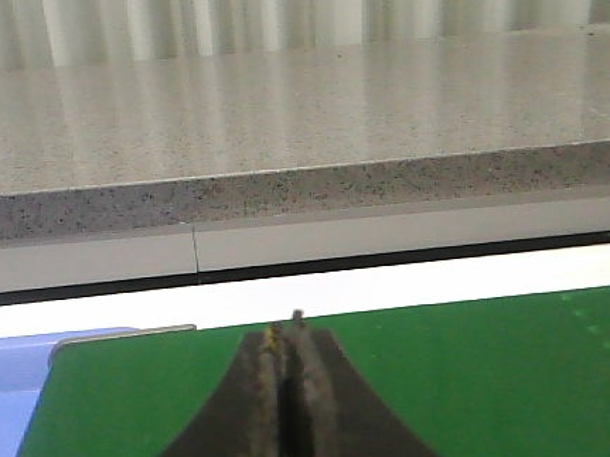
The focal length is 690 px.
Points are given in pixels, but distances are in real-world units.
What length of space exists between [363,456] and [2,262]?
54.1 centimetres

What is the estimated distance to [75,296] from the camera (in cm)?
58.2

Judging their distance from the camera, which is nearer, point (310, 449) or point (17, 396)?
point (310, 449)

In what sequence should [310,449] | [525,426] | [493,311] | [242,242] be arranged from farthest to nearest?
[242,242]
[493,311]
[525,426]
[310,449]

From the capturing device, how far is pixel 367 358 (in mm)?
353

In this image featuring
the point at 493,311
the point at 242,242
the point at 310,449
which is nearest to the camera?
the point at 310,449

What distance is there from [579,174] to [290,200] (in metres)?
0.24

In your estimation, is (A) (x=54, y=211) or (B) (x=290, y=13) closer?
(A) (x=54, y=211)

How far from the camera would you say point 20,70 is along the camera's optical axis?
3.461 feet

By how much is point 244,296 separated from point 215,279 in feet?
0.16

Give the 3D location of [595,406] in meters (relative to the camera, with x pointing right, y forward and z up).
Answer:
(0.126, 0.310, -0.078)

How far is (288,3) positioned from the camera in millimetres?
1037

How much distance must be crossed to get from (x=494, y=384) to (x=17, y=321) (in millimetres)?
376

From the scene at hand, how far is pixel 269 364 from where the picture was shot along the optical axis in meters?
0.10

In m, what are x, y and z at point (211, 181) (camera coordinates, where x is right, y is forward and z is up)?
(-0.074, 0.543, 0.037)

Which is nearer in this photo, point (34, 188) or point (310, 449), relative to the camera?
point (310, 449)

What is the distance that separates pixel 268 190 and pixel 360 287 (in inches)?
4.23

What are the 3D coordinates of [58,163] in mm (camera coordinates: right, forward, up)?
(-212, 592, 56)

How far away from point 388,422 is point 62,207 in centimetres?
49.4

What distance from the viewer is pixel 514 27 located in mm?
1097

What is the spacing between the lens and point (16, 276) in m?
0.56

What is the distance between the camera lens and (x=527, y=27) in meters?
1.10

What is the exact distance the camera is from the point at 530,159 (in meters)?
0.57
